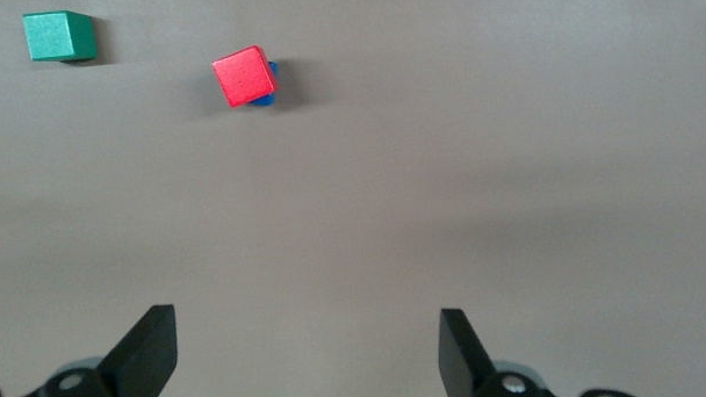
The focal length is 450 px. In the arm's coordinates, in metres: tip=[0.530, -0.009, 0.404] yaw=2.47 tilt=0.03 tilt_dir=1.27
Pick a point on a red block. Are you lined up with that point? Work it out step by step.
Red block: at (244, 76)
Spot straight below the gripper: (326, 155)
Gap right in the picture ≈ -0.079 m
Gap up in the picture ≈ 0.098 m
Picture right, in the arm's axes = (cos(yaw), sin(yaw)) = (cos(2.47), sin(2.47)) = (-0.783, 0.622)
Picture up, in the arm's axes = (-sin(yaw), cos(yaw)) = (-0.622, -0.783)
Move = gap right · picture right + gap up · picture up = -0.079 · (-0.783, 0.622) + 0.098 · (-0.622, -0.783) = (0.001, -0.126) m
Goal = tip + move = (0.530, -0.009) + (0.001, -0.126) = (0.531, -0.135) m
Distance to move = √(0.001² + (-0.126)²) = 0.126 m
Lined up (within 0.02 m)? 0.126 ≥ 0.02, so no
